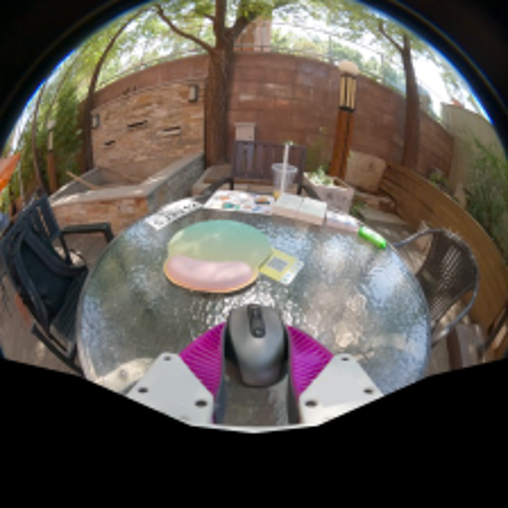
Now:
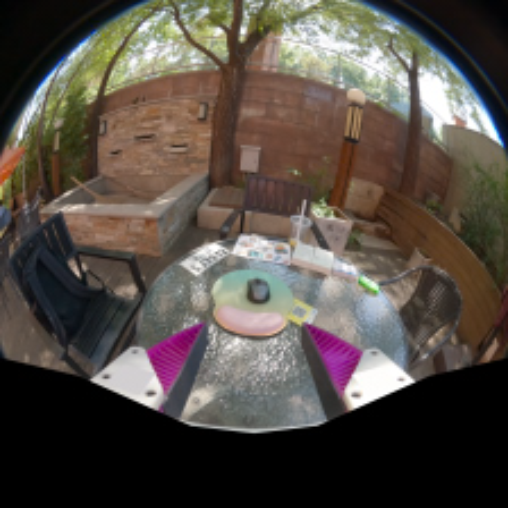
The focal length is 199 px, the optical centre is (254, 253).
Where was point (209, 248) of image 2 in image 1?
[179, 203]
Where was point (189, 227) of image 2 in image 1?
hidden
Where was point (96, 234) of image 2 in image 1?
[89, 221]
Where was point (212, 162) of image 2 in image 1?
[206, 141]
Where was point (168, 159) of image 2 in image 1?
[162, 143]
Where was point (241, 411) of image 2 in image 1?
hidden
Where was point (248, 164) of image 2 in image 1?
[243, 141]
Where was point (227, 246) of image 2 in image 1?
[201, 200]
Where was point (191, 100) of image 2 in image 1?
[181, 84]
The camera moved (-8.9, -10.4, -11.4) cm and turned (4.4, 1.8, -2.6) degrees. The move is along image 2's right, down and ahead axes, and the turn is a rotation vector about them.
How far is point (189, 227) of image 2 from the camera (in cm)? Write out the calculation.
Match in image 1: hidden, so can't triangulate
Depth: about 238.2 cm
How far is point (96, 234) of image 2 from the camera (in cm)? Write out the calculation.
Match in image 1: (89, 221)
Lens distortion: too large to triangulate
Depth: about 168.0 cm
